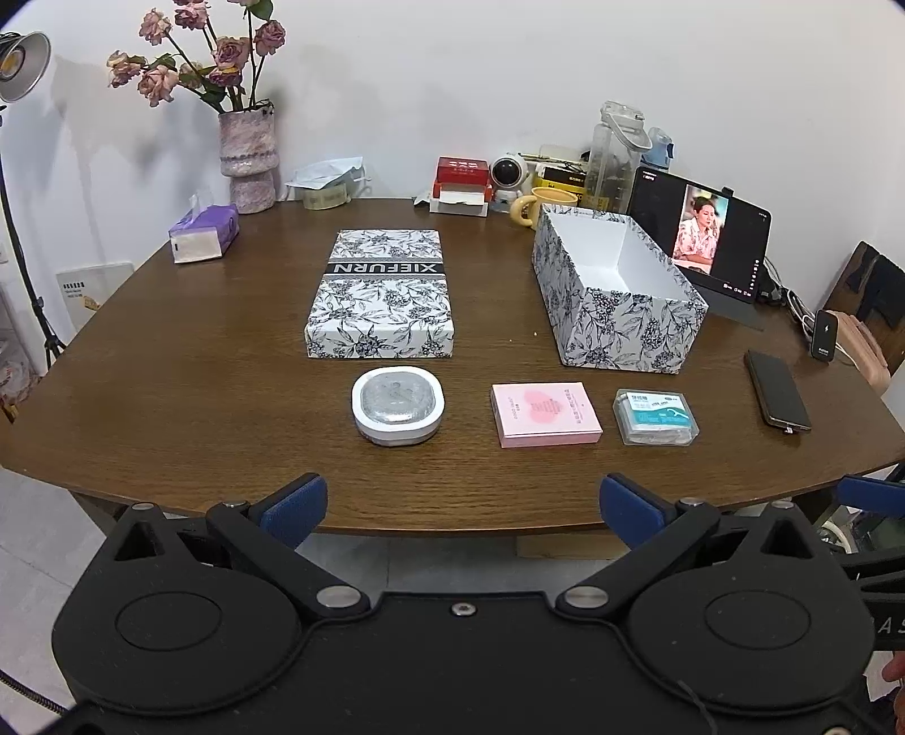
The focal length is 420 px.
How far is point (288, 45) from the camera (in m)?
0.64
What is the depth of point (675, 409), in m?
0.39
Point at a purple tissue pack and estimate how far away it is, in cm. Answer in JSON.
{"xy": [202, 238], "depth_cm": 58.1}
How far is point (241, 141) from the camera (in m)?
0.67
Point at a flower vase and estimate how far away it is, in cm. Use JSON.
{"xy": [249, 159], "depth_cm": 70.2}
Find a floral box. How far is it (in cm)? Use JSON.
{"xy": [382, 299], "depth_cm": 47.0}
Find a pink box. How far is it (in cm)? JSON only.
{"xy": [535, 414], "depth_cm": 38.0}
